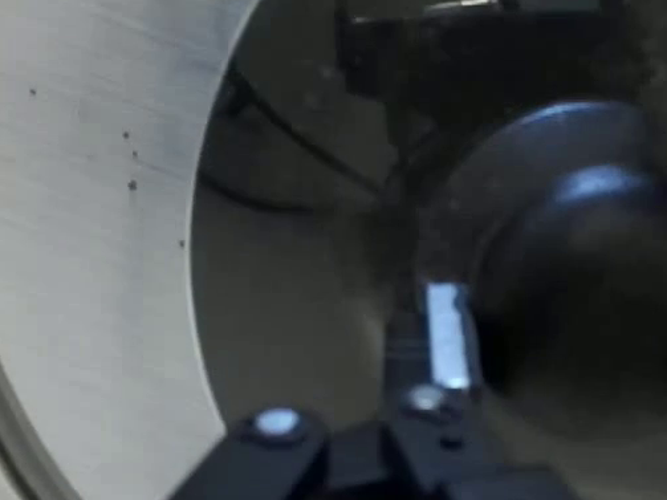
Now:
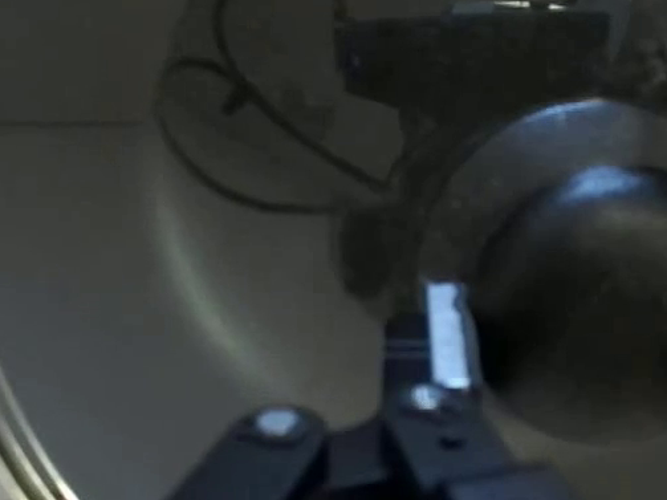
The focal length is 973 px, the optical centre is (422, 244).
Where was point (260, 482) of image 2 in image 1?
on the gripper
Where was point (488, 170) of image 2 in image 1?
moved
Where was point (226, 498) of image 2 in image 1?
on the gripper
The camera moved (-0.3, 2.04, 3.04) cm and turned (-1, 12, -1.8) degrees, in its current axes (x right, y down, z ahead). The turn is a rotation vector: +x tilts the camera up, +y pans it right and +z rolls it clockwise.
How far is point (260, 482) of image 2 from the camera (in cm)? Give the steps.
Match in image 1: it moves with the camera, so can't triangulate
Estimated depth ≈ 10.9 cm
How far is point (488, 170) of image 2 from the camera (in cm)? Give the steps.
Match in image 1: it moved, so can't triangulate
Estimated depth ≈ 16.9 cm
